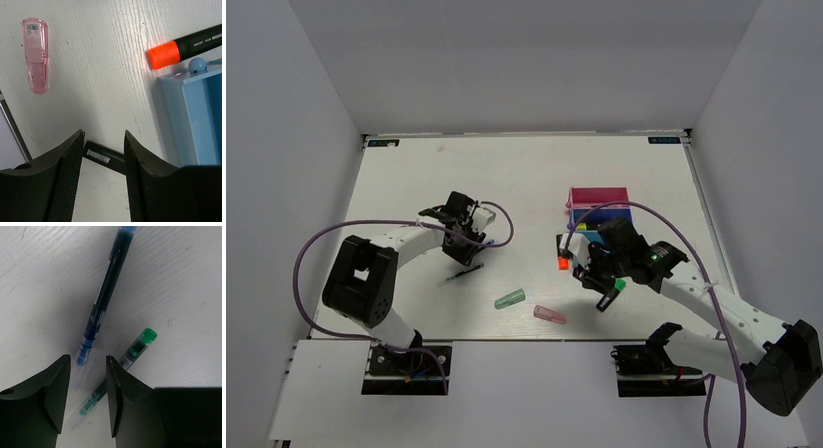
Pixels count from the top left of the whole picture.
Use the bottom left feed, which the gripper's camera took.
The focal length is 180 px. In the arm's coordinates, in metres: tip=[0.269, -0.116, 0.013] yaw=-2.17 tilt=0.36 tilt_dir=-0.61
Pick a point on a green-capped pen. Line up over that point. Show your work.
Green-capped pen: pixel (137, 348)
Where the gripper would land: (87, 357)
Error right in the image ≈ 0.039 m
Error up in the image ≈ 0.010 m
Image right, in the arm's axes = (cos(yaw), sin(yaw)) = (cos(-2.17), sin(-2.17)) = (-0.564, -0.826)
Image up, in the arm's axes = (-sin(yaw), cos(yaw)) = (0.826, -0.564)
Move = error right × image right + error up × image up = 0.039 × (-0.564, -0.826) + 0.010 × (0.826, -0.564) = (-0.014, -0.038) m
Goal = tip + move = (0.269, -0.116) + (-0.014, -0.038) = (0.255, -0.154) m
Distance to move = √((-0.014)² + (-0.038)²) = 0.040 m
Lined up before the move (within 0.02 m)? 0.040 ≥ 0.02, so no
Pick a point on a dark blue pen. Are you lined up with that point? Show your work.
Dark blue pen: pixel (102, 304)
Where the gripper would land: (87, 357)
Error right in the image ≈ 0.011 m
Error up in the image ≈ 0.045 m
Image right, in the arm's axes = (cos(yaw), sin(yaw)) = (cos(-2.17), sin(-2.17)) = (-0.564, -0.826)
Image up, in the arm's axes = (-sin(yaw), cos(yaw)) = (0.826, -0.564)
Move = error right × image right + error up × image up = 0.011 × (-0.564, -0.826) + 0.045 × (0.826, -0.564) = (0.031, -0.034) m
Goal = tip + move = (0.269, -0.116) + (0.031, -0.034) = (0.300, -0.150) m
Distance to move = √(0.031² + (-0.034)²) = 0.046 m
Lined up (within 0.02 m)? 0.046 ≥ 0.02, so no
